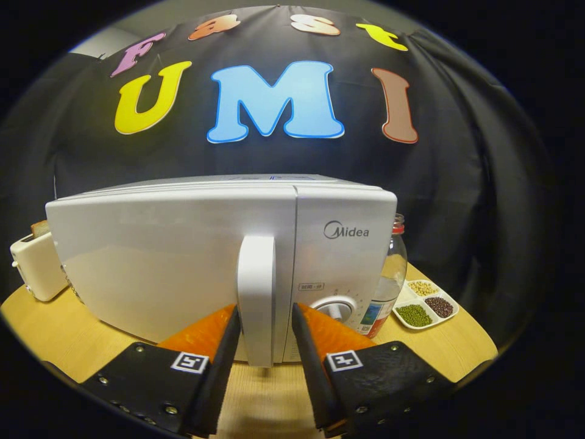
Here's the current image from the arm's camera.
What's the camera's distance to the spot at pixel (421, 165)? 46.9 cm
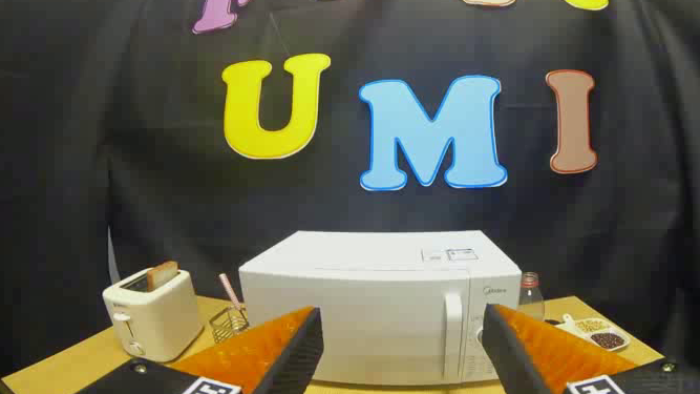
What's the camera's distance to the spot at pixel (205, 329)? 68.4 cm
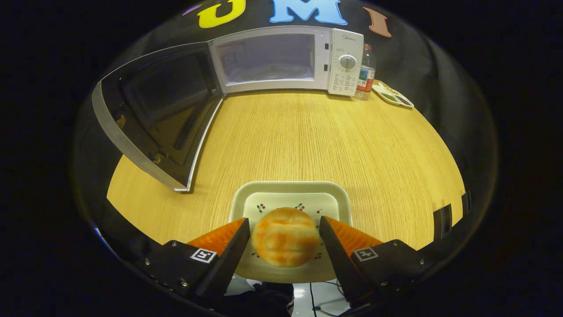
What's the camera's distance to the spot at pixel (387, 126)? 26.7 cm
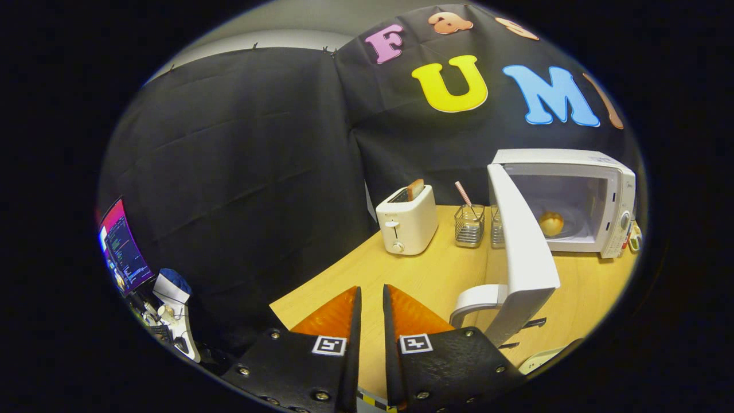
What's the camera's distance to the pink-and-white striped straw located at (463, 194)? 49.9 cm
